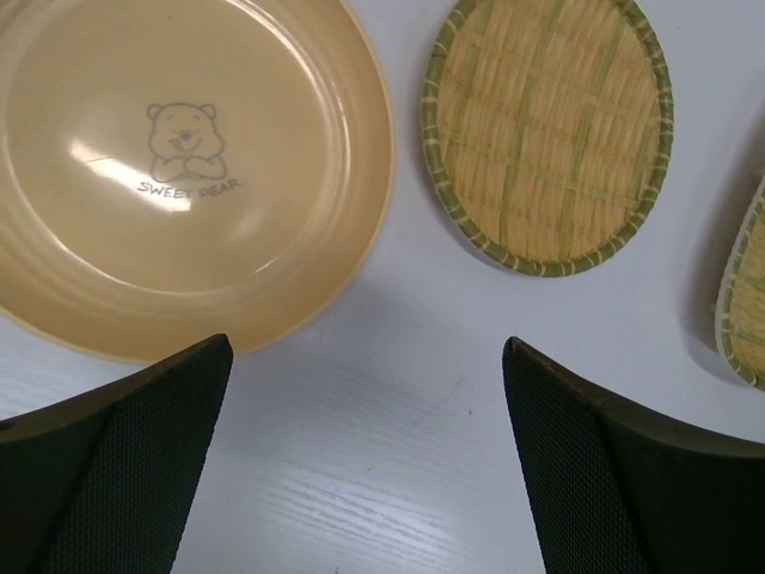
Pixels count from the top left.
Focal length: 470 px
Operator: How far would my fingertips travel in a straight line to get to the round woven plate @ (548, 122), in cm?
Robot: It's 20.9 cm.
